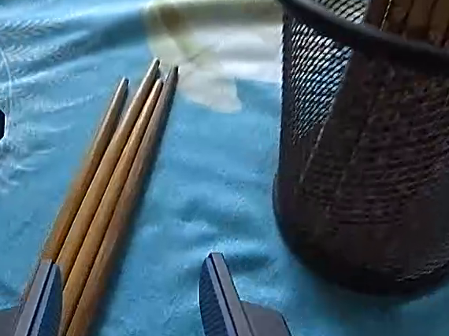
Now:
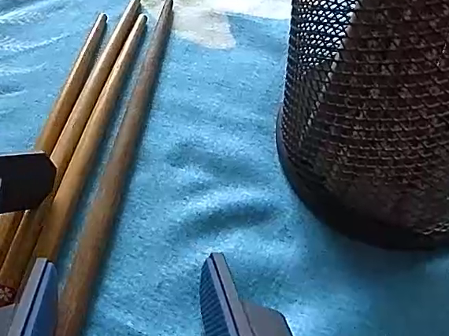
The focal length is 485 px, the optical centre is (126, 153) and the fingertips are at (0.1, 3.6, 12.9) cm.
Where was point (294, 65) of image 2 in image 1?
[285, 136]
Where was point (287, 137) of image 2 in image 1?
[281, 195]
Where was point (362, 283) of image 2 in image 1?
[344, 322]
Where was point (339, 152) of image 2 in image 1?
[325, 208]
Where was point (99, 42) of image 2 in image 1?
[121, 105]
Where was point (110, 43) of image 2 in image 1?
[131, 107]
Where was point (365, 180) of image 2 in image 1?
[347, 232]
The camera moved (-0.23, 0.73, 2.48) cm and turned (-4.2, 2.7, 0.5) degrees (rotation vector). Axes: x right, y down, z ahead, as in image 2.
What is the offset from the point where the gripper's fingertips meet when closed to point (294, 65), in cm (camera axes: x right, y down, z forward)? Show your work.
In image 1: (285, 136)
Lens distortion: too large to triangulate
Depth by eye: about 12.5 cm
Right of the camera: about 4.6 cm
Down from the camera: about -2.4 cm
From the fingertips = (right, down, depth) - fingertips = (4.6, -2.4, 12.5) - (0.1, 3.6, 12.9) = (4.5, -6.0, -0.4) cm
Between the fingers? no
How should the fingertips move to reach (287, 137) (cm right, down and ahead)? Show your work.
In image 1: (281, 195)
Lens distortion: small
Without the rotation = (281, 195) rotated by (4.2, -2.7, -0.5) degrees = (256, 158)
Shift in x = 256 - 287 = -31 px
Pixels from centre = 256 - 126 = 130 px
Depth = (focal length * move right - pixels from centre * move ahead) / shift = (485 * (-0.23) - 130 * 2.48) / (-31) = (-111.55 - 322.4) / (-31) = -433.95 / (-31) = 14.0 cm
Right of the camera: about 4.8 cm
Down from the camera: about -0.5 cm
From the fingertips = (right, down, depth) - fingertips = (4.8, -0.5, 14.0) - (0.1, 3.6, 12.9) = (4.7, -4.1, 1.1) cm
Between the fingers? no
